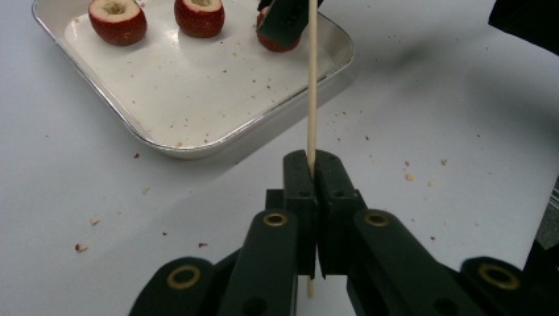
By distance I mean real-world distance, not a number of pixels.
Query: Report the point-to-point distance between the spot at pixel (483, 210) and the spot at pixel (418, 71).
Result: About 11.2 cm apart.
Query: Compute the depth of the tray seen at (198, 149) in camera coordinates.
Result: Estimated at 12.4 cm.
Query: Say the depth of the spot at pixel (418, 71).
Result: The spot at pixel (418, 71) sits about 21.6 cm away.
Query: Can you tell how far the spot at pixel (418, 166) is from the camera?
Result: The spot at pixel (418, 166) sits about 16.5 cm away.
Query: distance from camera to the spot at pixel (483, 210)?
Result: Looks like 15.6 cm.
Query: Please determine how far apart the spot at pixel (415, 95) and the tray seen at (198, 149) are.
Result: Approximately 15.7 cm.
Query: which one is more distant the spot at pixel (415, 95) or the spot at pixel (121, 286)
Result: The spot at pixel (415, 95) is farther.
